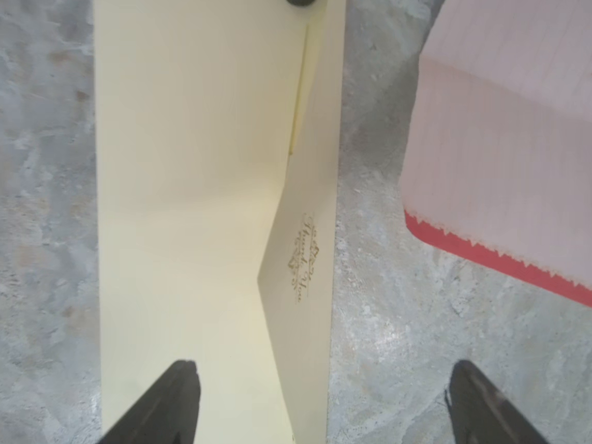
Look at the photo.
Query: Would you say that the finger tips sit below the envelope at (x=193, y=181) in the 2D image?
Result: yes
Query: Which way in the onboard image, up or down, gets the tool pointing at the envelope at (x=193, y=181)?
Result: up
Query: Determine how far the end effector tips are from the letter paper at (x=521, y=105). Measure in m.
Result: 0.155
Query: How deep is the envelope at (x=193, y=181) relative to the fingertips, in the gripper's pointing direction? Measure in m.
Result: 0.084
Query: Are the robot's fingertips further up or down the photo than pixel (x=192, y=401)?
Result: up
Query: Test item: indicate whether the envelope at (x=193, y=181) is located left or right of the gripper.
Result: left
